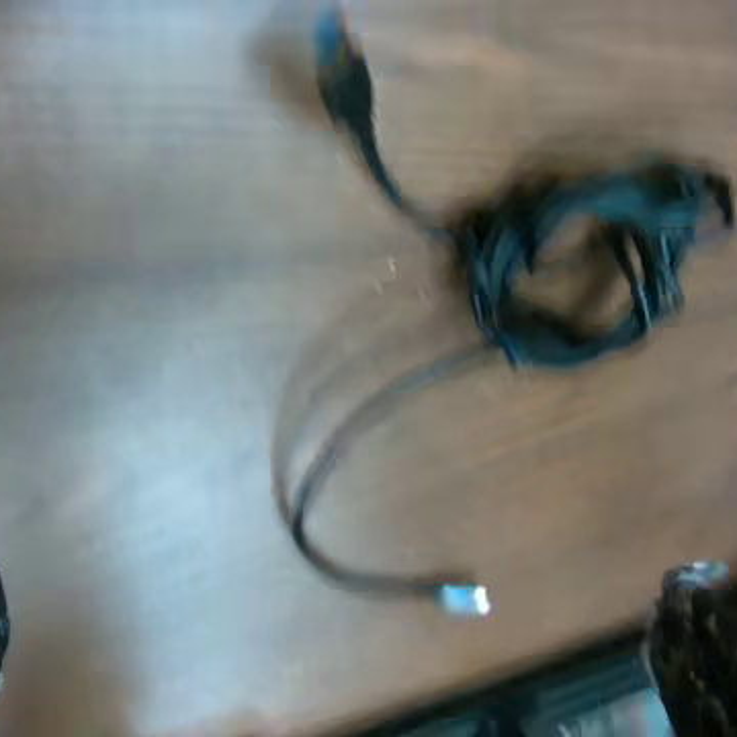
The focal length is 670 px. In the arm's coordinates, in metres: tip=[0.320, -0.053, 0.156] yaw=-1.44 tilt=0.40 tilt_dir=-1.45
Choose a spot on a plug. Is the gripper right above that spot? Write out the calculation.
Plug: at (340, 64)
Spot straight below the gripper: (153, 271)
Offset right in the picture ≈ 0.063 m
Offset up in the picture ≈ 0.066 m
Picture right, in the arm's axes = (cos(yaw), sin(yaw)) = (cos(-1.44), sin(-1.44)) = (0.130, -0.991)
Picture up, in the arm's axes = (-sin(yaw), cos(yaw)) = (0.991, 0.130)
Move = offset right · picture right + offset up · picture up = 0.063 · (0.130, -0.991) + 0.066 · (0.991, 0.130) = (0.074, -0.054) m
Goal = tip + move = (0.320, -0.053) + (0.074, -0.054) = (0.394, -0.107) m
Length of the move = √(0.074² + (-0.054)²) = 0.092 m
Lined up (within 0.02 m)? 0.092 ≥ 0.02, so no
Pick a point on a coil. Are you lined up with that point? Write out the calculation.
Coil: at (582, 269)
Spot straight below the gripper: (153, 271)
Offset right in the picture ≈ 0.194 m
Offset up in the picture ≈ -0.021 m
Picture right, in the arm's axes = (cos(yaw), sin(yaw)) = (cos(-1.44), sin(-1.44)) = (0.130, -0.991)
Picture up, in the arm's axes = (-sin(yaw), cos(yaw)) = (0.991, 0.130)
Move = offset right · picture right + offset up · picture up = 0.194 · (0.130, -0.991) + (-0.021) · (0.991, 0.130) = (0.004, -0.195) m
Goal = tip + move = (0.320, -0.053) + (0.004, -0.195) = (0.324, -0.248) m
Length of the move = √(0.004² + (-0.195)²) = 0.195 m
Lined up (within 0.02 m)? 0.195 ≥ 0.02, so no
